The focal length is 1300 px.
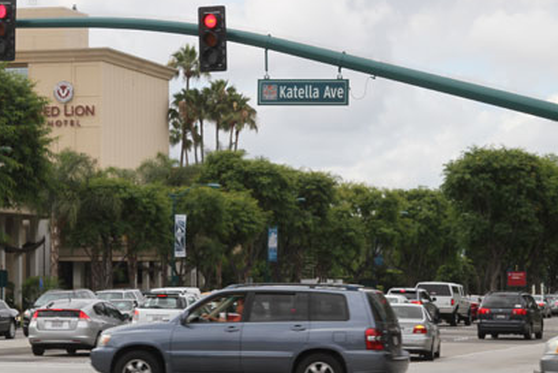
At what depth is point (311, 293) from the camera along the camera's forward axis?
19517mm

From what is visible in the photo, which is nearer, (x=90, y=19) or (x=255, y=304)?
(x=255, y=304)

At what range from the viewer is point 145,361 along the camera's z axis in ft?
64.4

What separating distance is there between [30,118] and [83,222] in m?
13.8

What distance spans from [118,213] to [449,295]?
68.4ft

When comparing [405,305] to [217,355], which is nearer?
[217,355]

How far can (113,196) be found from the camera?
74.8 metres

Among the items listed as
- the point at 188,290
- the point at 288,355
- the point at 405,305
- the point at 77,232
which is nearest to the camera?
the point at 288,355

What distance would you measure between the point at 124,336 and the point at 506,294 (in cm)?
3121

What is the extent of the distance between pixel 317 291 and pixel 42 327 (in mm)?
16161

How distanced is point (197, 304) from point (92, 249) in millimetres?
57844

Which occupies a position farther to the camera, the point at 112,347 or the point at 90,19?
the point at 90,19

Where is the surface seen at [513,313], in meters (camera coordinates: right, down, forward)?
(8.67, 4.69, 47.72)

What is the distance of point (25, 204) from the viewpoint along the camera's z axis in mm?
63722

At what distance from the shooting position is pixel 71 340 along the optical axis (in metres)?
34.0

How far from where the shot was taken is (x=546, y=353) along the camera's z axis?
56.4ft

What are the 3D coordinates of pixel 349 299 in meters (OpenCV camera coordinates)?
(1.06, 1.69, 19.39)

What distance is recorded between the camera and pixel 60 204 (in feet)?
242

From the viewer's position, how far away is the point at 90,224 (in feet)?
244

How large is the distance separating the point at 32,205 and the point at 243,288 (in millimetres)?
46855

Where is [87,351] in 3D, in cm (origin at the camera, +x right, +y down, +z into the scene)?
(-548, 474, 3743)

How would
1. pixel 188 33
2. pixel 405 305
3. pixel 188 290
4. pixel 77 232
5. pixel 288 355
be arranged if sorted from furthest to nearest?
1. pixel 77 232
2. pixel 188 290
3. pixel 405 305
4. pixel 188 33
5. pixel 288 355

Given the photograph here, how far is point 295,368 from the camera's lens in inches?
754
